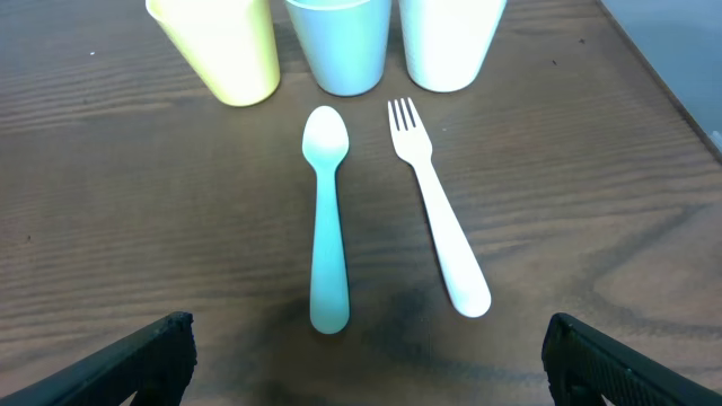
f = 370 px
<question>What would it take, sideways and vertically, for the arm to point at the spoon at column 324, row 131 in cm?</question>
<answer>left by 2.8; up by 0.2</answer>
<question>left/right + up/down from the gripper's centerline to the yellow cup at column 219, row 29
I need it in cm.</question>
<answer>left by 9.0; up by 7.0</answer>
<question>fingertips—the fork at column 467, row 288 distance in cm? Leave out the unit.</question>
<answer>12.5</answer>
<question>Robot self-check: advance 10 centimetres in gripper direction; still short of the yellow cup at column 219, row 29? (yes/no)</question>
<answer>yes</answer>
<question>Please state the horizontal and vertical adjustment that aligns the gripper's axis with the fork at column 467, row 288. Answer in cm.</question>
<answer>right by 5.9; down by 6.0</answer>
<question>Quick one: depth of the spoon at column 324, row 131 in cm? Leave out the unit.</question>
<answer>26.6</answer>
